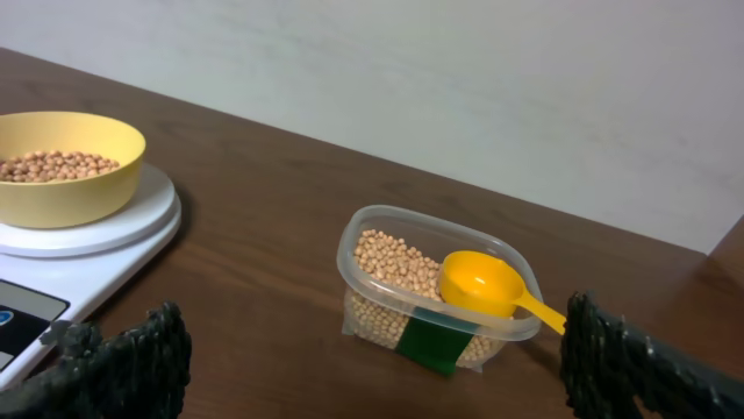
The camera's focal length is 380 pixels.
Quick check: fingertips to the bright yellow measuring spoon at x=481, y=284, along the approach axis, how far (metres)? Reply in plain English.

Measured along the approach axis, the fingertips are short of the bright yellow measuring spoon at x=481, y=284 by 0.174 metres.

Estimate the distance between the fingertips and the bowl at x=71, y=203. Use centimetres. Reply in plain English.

The bowl at x=71, y=203 lies roughly 25.4 centimetres from the fingertips.

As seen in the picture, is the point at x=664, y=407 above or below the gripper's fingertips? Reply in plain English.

In the picture, the point at x=664, y=407 is below the gripper's fingertips.

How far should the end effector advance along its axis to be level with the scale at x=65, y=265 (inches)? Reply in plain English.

Along the gripper's pointing direction, the scale at x=65, y=265 lies ahead of the fingertips by 6.1 inches.

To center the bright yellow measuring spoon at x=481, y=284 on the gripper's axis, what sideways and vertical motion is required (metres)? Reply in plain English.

To line the gripper up with the bright yellow measuring spoon at x=481, y=284 in its own frame, it should move 0.088 metres right and 0.108 metres down.

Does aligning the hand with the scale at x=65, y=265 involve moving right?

no

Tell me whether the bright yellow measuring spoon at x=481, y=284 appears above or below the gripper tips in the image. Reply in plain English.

In the image, the bright yellow measuring spoon at x=481, y=284 is above the gripper tips.

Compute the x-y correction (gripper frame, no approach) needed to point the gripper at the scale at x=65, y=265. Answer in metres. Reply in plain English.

The in-plane displacement from the gripper axis to the scale at x=65, y=265 amounts to 0.219 metres left and 0.079 metres down.

